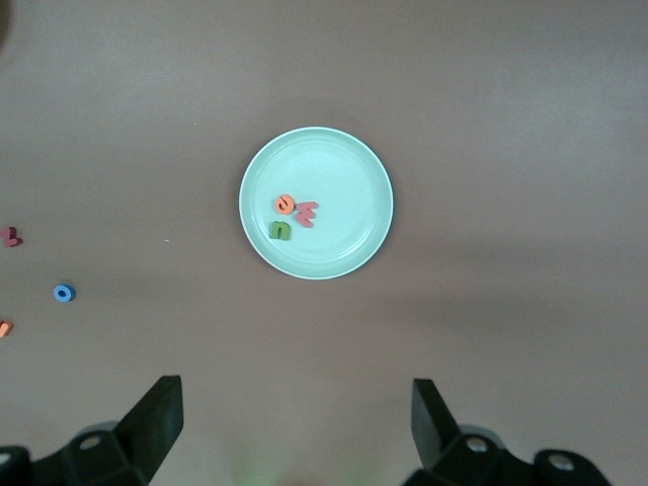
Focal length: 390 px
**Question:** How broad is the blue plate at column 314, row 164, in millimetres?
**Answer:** 198 mm

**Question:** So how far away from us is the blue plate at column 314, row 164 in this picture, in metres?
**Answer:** 0.512 m

